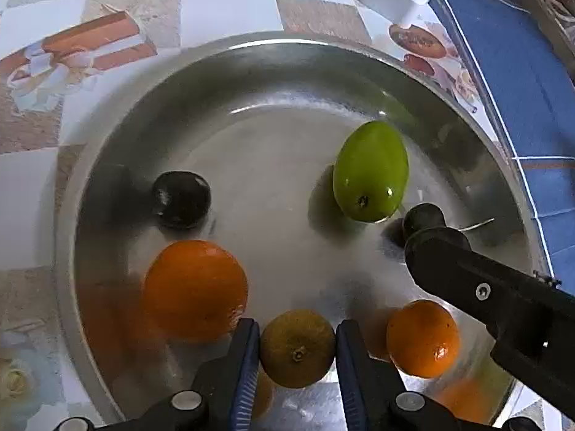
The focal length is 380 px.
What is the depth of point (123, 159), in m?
0.150
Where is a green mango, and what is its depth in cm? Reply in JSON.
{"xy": [373, 162], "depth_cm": 16.9}
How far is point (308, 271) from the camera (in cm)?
18.1
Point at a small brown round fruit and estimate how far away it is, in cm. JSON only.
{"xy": [298, 339], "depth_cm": 11.2}
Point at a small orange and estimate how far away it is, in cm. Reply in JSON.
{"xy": [421, 331], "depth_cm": 15.7}
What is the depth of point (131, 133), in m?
0.150
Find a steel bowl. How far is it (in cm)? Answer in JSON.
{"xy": [257, 115], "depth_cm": 19.6}
